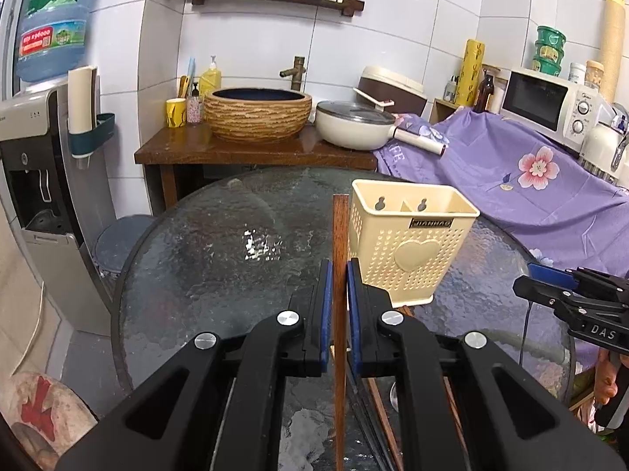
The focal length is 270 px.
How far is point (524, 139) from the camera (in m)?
0.827
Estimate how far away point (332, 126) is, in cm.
85.0
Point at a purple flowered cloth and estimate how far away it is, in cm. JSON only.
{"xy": [572, 219], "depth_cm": 57.0}
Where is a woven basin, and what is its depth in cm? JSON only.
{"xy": [240, 114], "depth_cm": 73.1}
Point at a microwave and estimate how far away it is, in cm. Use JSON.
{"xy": [559, 108], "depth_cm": 71.3}
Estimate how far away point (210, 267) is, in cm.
35.3
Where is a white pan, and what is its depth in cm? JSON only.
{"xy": [345, 124], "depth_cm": 82.9}
